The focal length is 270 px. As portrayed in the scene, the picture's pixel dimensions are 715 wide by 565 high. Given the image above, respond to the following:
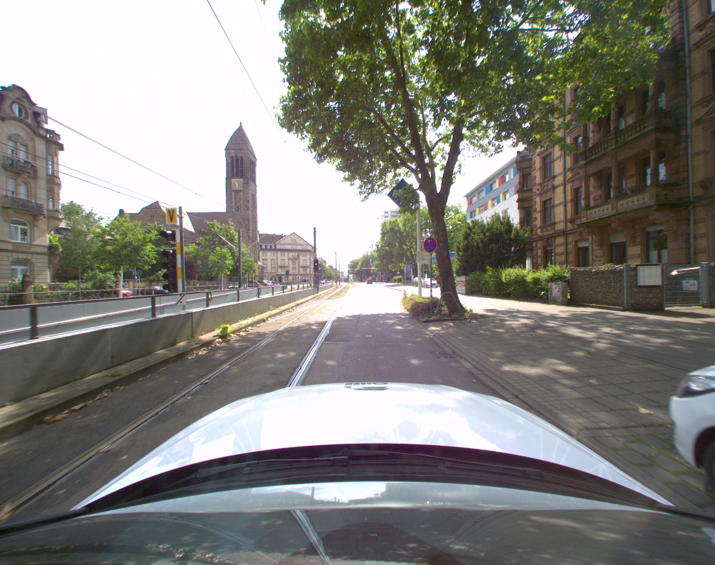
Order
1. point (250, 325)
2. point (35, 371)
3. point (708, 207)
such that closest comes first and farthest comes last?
1. point (35, 371)
2. point (250, 325)
3. point (708, 207)

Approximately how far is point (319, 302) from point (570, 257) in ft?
60.2

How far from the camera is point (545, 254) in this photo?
21816 millimetres

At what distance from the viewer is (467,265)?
22900 mm

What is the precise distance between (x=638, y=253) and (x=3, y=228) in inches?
1870

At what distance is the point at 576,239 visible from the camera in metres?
18.9

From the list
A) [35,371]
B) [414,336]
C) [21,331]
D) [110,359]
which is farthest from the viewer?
[21,331]

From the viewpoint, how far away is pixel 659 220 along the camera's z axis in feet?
42.1

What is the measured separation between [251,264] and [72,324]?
44.9 m

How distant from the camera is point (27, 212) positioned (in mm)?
24636

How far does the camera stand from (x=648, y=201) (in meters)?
13.0

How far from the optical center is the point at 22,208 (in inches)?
961

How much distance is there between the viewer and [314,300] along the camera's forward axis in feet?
66.2

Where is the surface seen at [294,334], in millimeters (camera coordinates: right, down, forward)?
(-1914, 1482, 7510)

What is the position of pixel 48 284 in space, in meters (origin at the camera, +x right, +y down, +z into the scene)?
(-31.51, 0.37, 26.80)

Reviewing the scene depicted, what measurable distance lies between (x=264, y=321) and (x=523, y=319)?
892cm

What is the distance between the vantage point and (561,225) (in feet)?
65.7

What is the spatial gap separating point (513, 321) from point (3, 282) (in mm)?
39173

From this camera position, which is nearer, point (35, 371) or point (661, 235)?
point (35, 371)

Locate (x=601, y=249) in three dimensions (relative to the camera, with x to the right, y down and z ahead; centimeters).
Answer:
(1483, -194, 1663)

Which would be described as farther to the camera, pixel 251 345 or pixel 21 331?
pixel 21 331

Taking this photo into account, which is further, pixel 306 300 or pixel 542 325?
pixel 306 300

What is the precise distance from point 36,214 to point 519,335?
40267mm
